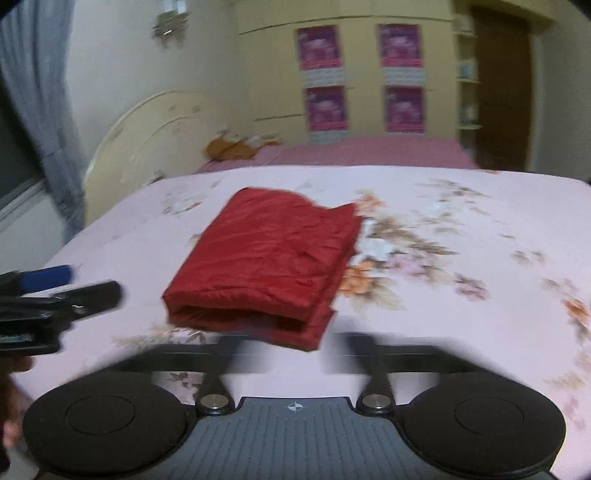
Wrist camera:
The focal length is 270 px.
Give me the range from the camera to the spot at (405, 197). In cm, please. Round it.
60 centimetres
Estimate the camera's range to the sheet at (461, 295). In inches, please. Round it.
13 inches
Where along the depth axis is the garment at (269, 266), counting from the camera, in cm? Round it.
32 centimetres
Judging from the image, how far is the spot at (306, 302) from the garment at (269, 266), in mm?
66 millimetres
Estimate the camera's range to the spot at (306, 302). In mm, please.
276 millimetres
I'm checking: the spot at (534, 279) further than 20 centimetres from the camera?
yes
